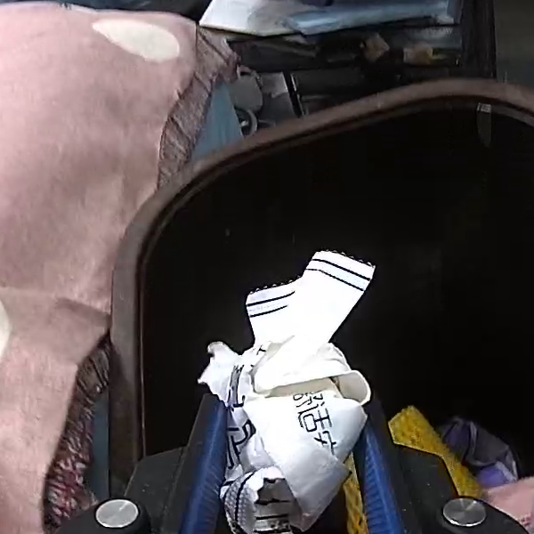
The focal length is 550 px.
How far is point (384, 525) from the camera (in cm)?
8.3
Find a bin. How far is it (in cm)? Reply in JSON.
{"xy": [530, 301], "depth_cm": 29.3}
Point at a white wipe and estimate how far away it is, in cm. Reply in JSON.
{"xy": [293, 398], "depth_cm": 10.5}
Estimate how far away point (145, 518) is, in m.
0.08
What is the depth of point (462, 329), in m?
0.35
